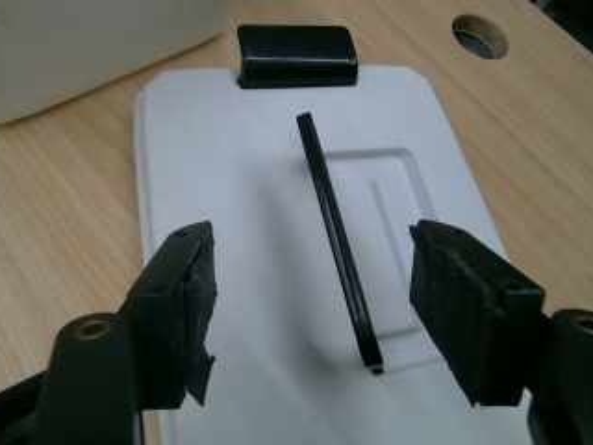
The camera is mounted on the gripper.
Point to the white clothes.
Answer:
not in frame
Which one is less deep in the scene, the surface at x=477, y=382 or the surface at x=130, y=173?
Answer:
the surface at x=477, y=382
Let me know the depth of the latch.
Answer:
221 millimeters
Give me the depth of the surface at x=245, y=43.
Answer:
216 millimeters
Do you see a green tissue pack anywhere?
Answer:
no
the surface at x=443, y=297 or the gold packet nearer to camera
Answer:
no gold packet visible
